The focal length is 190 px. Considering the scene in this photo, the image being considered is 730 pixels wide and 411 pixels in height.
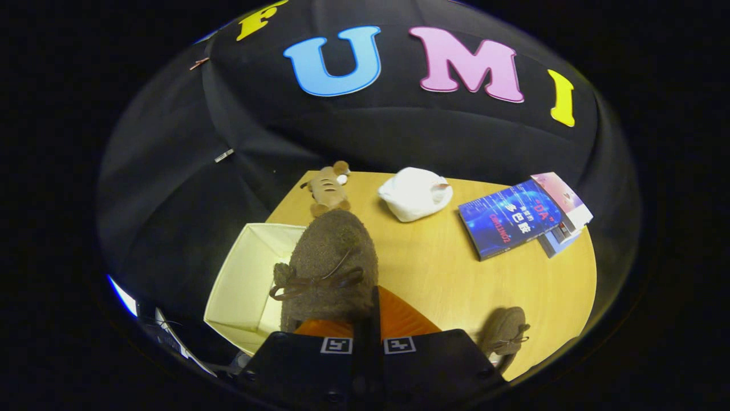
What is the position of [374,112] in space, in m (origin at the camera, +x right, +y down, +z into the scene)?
(0.017, -0.381, 0.535)

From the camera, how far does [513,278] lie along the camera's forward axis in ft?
0.99

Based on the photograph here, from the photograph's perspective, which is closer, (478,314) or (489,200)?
(478,314)

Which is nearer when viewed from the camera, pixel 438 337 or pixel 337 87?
pixel 438 337

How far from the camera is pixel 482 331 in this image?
24.6cm

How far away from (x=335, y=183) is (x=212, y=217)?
2.213 feet

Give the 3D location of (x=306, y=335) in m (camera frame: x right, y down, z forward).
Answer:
(-0.030, 0.066, 0.065)

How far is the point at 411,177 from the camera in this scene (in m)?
0.44

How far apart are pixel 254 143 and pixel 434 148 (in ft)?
2.75

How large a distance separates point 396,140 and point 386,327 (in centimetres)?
64.2

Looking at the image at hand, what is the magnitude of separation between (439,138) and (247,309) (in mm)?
776

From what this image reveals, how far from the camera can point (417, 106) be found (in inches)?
18.89

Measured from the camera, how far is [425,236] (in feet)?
1.47

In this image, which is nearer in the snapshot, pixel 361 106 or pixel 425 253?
pixel 425 253

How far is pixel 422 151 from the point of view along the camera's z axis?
61.2 centimetres

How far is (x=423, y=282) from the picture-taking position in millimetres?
361

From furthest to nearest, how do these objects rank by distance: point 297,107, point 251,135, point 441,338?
point 251,135, point 297,107, point 441,338

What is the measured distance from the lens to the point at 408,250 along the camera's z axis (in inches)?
16.83

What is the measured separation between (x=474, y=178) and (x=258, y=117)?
98.1 cm

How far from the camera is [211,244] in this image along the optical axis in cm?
65.9

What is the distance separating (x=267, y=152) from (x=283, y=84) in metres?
0.43

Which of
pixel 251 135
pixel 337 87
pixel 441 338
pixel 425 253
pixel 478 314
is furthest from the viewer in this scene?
pixel 251 135

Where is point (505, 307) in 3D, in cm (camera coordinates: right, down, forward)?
(28.3, 22.5, 26.2)
